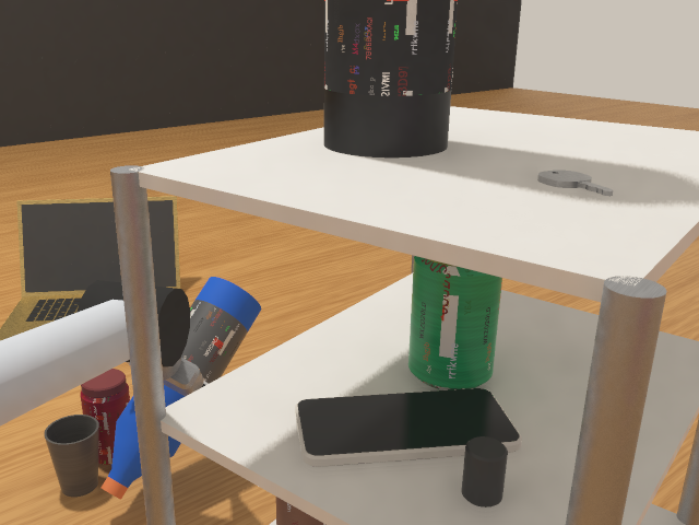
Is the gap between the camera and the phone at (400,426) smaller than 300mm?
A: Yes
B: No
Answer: B
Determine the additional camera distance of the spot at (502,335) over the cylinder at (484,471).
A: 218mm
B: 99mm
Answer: A
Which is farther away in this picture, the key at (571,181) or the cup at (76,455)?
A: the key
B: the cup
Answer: B
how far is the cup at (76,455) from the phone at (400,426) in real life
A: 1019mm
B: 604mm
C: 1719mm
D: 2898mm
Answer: B
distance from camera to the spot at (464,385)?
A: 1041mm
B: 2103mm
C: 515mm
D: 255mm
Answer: C
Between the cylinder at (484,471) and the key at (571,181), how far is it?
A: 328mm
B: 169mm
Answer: B
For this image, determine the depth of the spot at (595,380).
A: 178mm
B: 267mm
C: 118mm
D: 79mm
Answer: B
